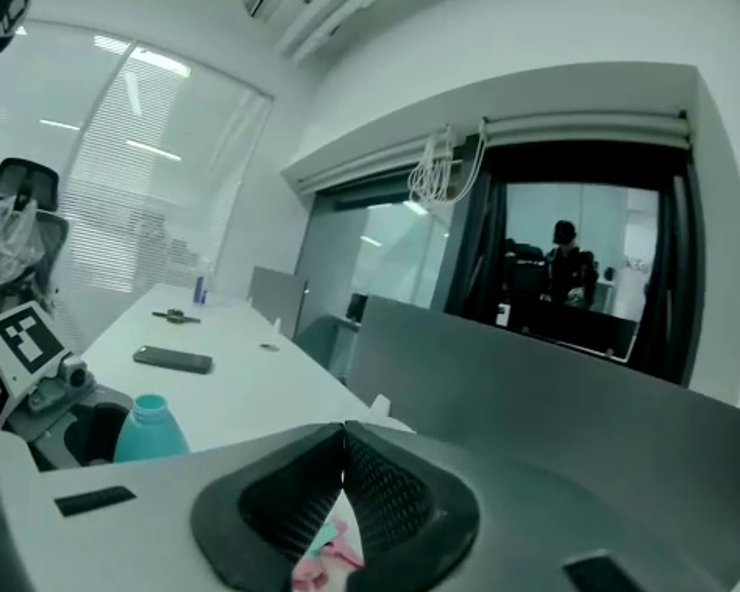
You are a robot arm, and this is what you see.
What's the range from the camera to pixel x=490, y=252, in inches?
Roughly 35.5 inches.
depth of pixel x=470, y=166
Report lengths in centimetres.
Roughly 82.2 centimetres.
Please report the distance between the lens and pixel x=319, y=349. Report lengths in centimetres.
Roughly 176.5 centimetres.
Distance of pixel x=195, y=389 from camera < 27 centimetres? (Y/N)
N.
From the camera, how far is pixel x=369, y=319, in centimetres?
Roughly 52.4 centimetres.
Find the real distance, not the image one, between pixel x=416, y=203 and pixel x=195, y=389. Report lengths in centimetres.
Roughly 131.9 centimetres.
